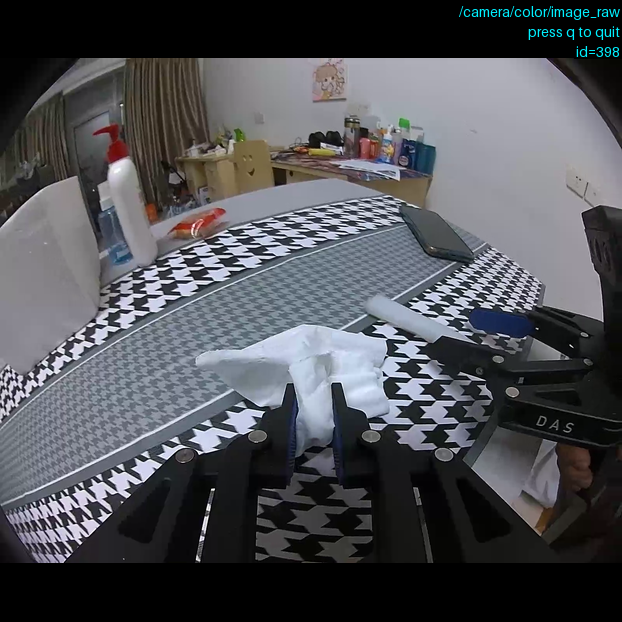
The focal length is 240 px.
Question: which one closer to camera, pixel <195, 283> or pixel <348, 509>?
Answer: Pretty sure it's pixel <348, 509>.

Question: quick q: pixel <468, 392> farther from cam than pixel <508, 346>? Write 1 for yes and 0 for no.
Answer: 0

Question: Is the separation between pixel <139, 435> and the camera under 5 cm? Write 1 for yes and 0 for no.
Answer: 0

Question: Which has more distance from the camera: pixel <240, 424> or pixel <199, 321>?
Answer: Pixel <199, 321> lies farther out.

